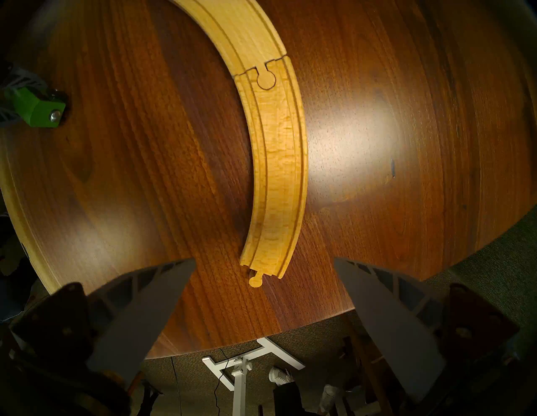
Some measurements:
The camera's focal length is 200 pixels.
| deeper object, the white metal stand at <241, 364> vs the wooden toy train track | the white metal stand |
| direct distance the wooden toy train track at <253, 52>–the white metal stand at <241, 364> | 152.8 centimetres |
